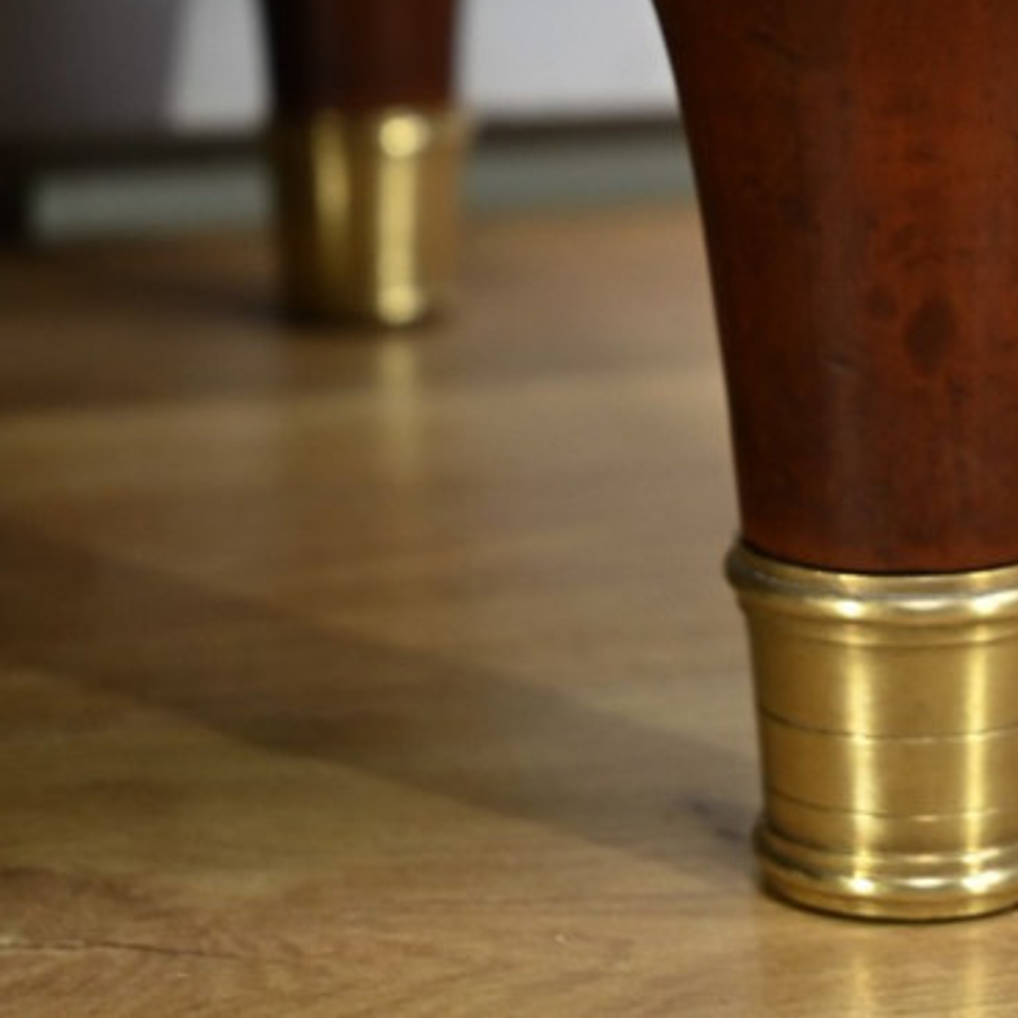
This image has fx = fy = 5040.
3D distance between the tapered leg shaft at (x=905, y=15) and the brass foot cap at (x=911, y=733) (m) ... 0.083
